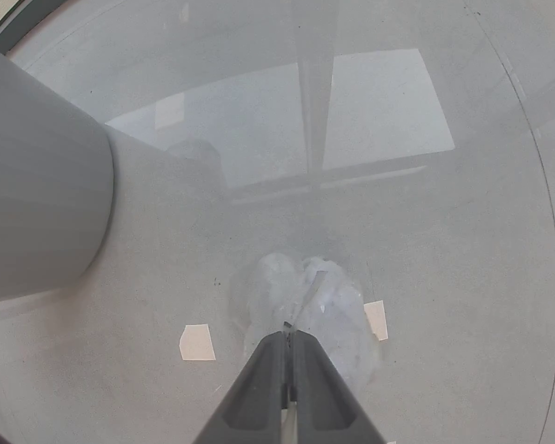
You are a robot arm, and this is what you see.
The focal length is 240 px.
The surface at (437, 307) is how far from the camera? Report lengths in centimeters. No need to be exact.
14 cm.
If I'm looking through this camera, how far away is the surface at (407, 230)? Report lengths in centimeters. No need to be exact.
15 cm.
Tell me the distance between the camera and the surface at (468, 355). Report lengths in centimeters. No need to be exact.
13 cm.
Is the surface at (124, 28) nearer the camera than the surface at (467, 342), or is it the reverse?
The surface at (467, 342).
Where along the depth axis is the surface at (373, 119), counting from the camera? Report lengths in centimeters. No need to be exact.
15 cm.
